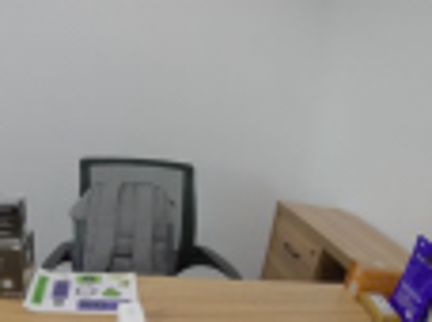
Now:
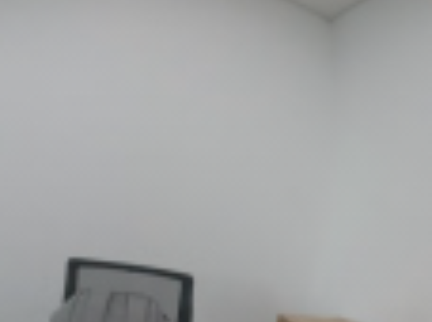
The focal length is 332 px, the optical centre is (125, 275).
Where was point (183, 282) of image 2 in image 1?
[185, 171]
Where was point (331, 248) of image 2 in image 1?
[326, 143]
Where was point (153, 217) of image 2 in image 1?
[154, 117]
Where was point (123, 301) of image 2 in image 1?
[132, 190]
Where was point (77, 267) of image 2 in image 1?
[89, 165]
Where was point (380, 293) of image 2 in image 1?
[373, 187]
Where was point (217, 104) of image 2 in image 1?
[206, 13]
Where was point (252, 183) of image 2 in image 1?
[245, 83]
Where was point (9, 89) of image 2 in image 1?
[3, 19]
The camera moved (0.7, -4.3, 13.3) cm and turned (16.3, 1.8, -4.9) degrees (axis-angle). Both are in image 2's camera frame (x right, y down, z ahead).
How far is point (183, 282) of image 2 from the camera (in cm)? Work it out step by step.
In image 1: (185, 171)
Lens distortion: too large to triangulate
Estimated depth ≈ 106.4 cm
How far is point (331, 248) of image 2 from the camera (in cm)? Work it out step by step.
In image 1: (326, 143)
Lens distortion: too large to triangulate
Estimated depth ≈ 151.4 cm
